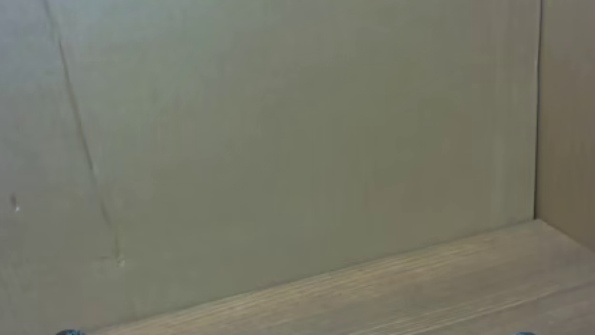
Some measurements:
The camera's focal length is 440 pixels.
the spot at [283, 117] camera depth	23.6in
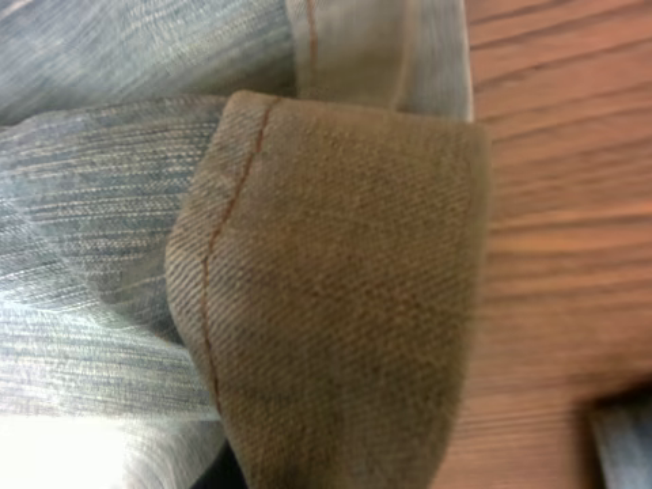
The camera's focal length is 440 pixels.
the spot at [530, 102] camera depth	5.7in
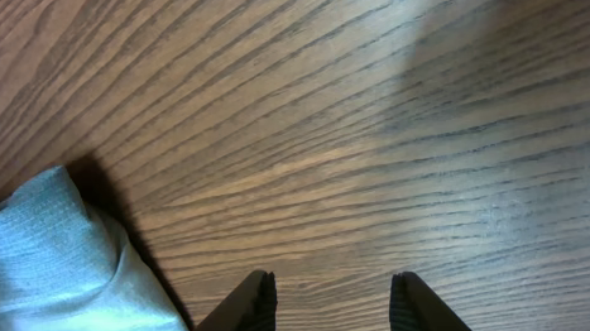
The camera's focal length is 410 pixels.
the spot at [200, 14] camera depth	7.1in
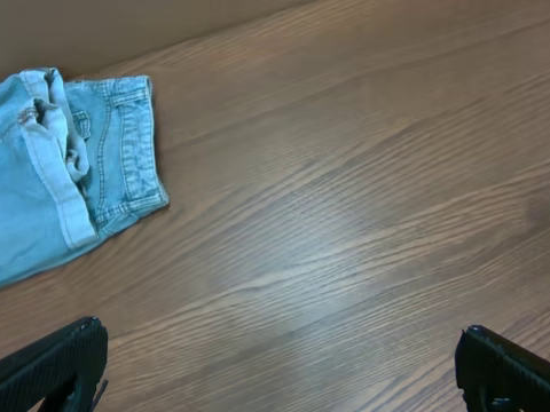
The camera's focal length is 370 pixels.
the spot at [159, 294] camera depth	17.8in
